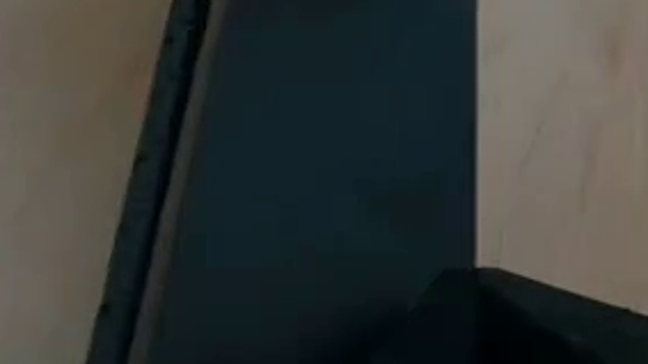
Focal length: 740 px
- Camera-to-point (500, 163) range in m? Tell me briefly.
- Depth: 0.220 m.
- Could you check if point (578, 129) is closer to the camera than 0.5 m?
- Yes
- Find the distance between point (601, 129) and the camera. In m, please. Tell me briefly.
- About 0.245 m from the camera.
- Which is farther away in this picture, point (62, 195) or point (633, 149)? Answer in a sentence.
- Point (633, 149), it's more distant.
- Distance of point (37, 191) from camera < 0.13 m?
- No
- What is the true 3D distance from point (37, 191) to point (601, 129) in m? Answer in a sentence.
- It's about 0.175 m.
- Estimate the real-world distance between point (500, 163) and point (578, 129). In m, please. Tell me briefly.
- Best guess: 0.040 m.
